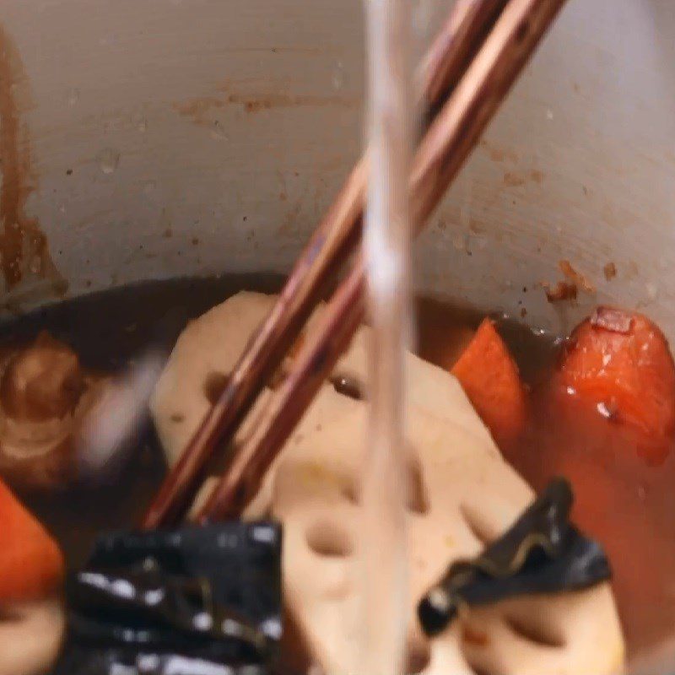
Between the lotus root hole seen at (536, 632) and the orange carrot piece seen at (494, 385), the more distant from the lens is the orange carrot piece.
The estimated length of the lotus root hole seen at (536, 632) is 13 mm.
